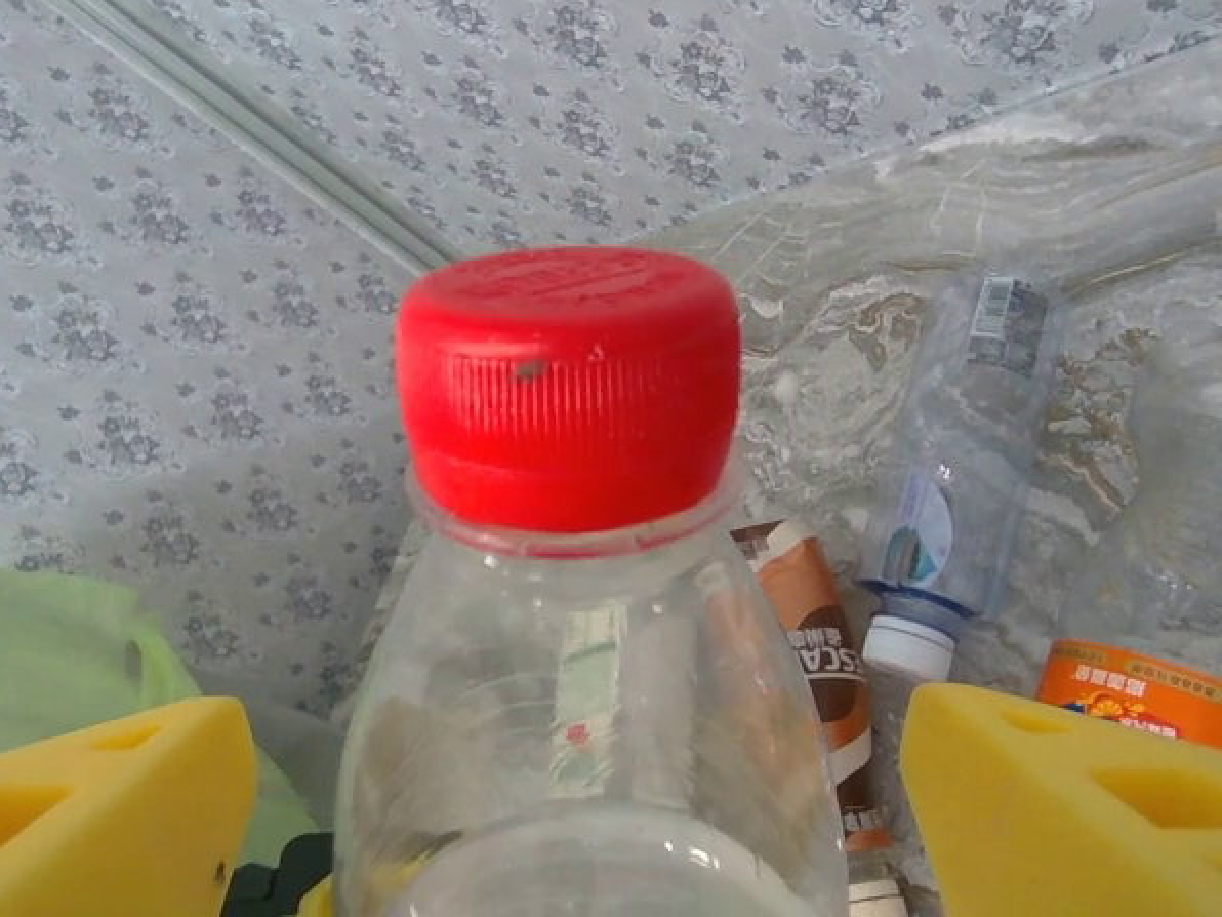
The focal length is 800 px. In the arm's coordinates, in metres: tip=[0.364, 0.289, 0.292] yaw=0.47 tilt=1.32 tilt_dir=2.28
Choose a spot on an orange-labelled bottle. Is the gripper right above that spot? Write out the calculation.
Orange-labelled bottle: pixel (1141, 696)
Going straight down, the gripper lands at: (577, 728)
Offset right in the image ≈ 0.031 m
Offset up in the image ≈ 0.061 m
Image right, in the arm's axes = (cos(yaw), sin(yaw)) = (cos(0.47), sin(0.47)) = (0.892, 0.453)
Image up, in the arm's axes = (-sin(yaw), cos(yaw)) = (-0.453, 0.892)
Move = offset right × image right + offset up × image up = 0.031 × (0.892, 0.453) + 0.061 × (-0.453, 0.892) = (0.000, 0.068) m
Target = tip + move = (0.364, 0.289) + (0.000, 0.068) = (0.364, 0.357) m
Length of the move = √(0.000² + 0.068²) = 0.068 m
Lined up (within 0.02 m)? 0.068 ≥ 0.02, so no
